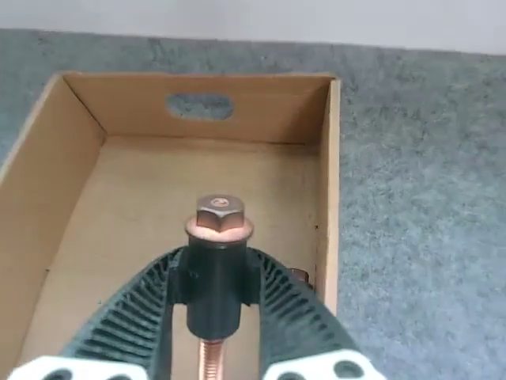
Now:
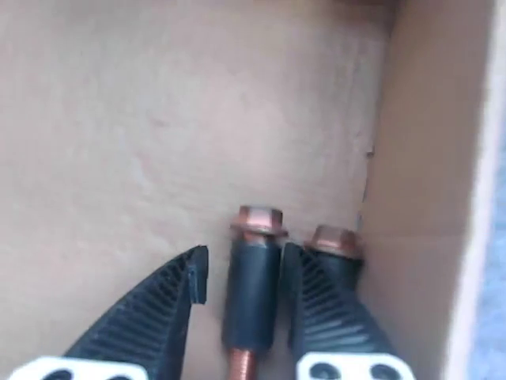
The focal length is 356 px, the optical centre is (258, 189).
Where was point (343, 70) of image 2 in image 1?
[295, 181]
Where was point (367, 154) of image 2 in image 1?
[315, 227]
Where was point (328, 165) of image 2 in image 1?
[293, 236]
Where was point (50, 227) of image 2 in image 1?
hidden
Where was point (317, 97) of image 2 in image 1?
[281, 198]
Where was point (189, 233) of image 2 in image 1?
hidden
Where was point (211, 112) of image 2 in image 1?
hidden
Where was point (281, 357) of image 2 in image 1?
hidden
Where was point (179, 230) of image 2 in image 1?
hidden
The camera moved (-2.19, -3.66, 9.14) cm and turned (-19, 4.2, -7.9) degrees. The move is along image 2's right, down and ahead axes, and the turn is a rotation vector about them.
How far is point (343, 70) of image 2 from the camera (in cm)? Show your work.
Same point in image 1: (295, 181)
Lens distortion: small
With the camera's turn undone = (295, 181) rotated by (19, -4.2, 7.9) degrees = (279, 62)
Shift in x = 279 − 343 = -64 px
Pixels from centre = 279 − 258 = 21 px
Depth = (focal length × move right − pixels from centre × move ahead) ÷ shift = (356 × (-2.19) − 21 × 9.14) ÷ (-64) = (-779.64 − 191.94) ÷ (-64) = -971.58 ÷ (-64) = 15.2 cm
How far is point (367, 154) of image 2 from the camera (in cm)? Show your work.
Same point in image 1: (315, 227)
Lens distortion: small
With the camera's turn undone = (315, 227) rotated by (19, -4.2, 7.9) degrees = (292, 114)
Shift in x = 292 − 367 = -75 px
Pixels from centre = 292 − 258 = 34 px
Depth = (focal length × move right − pixels from centre × move ahead) ÷ shift = (356 × (-2.19) − 34 × 9.14) ÷ (-75) = (-779.64 − 310.76) ÷ (-75) = -1090.4 ÷ (-75) = 14.5 cm
